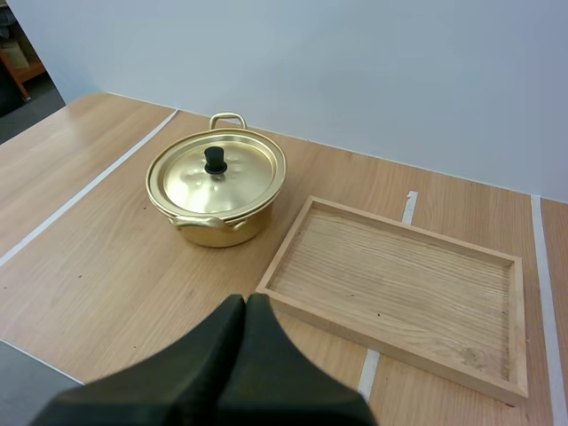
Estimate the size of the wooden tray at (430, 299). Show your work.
Real span ≈ 26.0 cm
Opposite edges: (284, 240), (524, 334)
Apparent span = √((524 − 284)² + (334 − 240)²) = 258 px
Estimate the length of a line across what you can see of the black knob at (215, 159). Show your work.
Real span ≈ 3.2 cm
Opposite edges: (215, 146), (216, 174)
Apparent span = √((216 − 215)² + (174 − 146)²) = 28 px
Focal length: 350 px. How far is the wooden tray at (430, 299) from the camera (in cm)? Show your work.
Distance = focal length × real span ÷ apparent span = 350 × 26.0 ÷ 258 = 35.3 cm
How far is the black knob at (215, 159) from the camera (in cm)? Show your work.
Distance = focal length × real span ÷ apparent span = 350 × 3.2 ÷ 28 = 40.0 cm
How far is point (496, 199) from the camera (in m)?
0.488
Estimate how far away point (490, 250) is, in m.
0.396
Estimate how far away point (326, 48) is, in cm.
46.3
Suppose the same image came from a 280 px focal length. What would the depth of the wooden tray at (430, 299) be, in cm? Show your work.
Distance = focal length × real span ÷ apparent span = 280 × 26.0 ÷ 258 = 28.2 cm
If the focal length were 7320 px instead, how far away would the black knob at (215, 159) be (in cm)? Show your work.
Distance = focal length × real span ÷ apparent span = 7320 × 3.2 ÷ 28 = 836.6 cm
